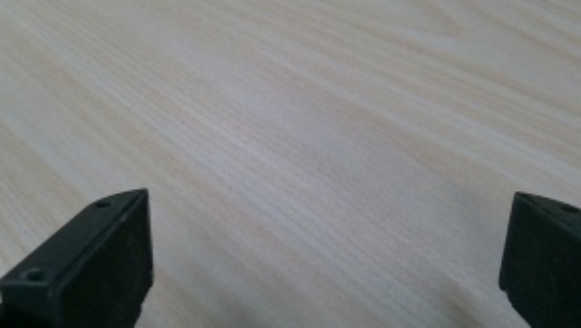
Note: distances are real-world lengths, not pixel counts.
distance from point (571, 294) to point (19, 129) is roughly 16.8 centimetres
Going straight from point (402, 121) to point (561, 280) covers 8.0 centimetres.
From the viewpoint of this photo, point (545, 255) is 7.9 centimetres away.
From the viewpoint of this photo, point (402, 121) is 14.7 centimetres away.
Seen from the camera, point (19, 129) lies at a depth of 15.5 centimetres.
